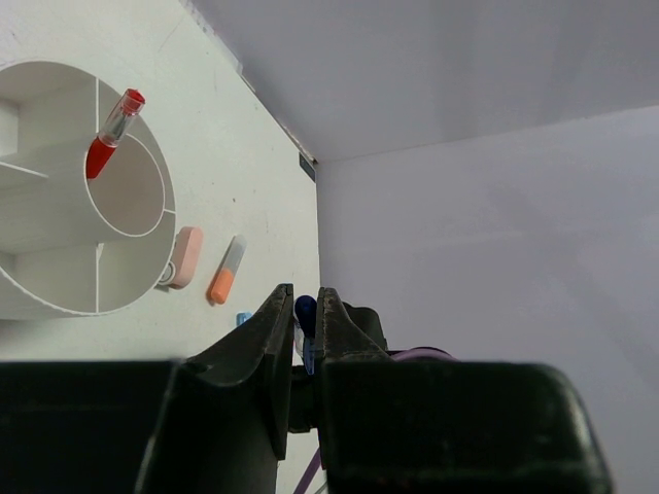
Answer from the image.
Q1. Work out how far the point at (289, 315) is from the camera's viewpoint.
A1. Close to 11.6 cm.

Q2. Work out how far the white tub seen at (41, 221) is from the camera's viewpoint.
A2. Close to 22.1 cm.

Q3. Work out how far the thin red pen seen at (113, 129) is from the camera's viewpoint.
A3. Close to 20.0 cm.

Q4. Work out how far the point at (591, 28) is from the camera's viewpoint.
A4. Close to 64.2 cm.

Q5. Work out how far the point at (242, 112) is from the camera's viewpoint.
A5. Close to 64.9 cm.

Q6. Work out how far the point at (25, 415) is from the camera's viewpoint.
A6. Close to 3.2 cm.

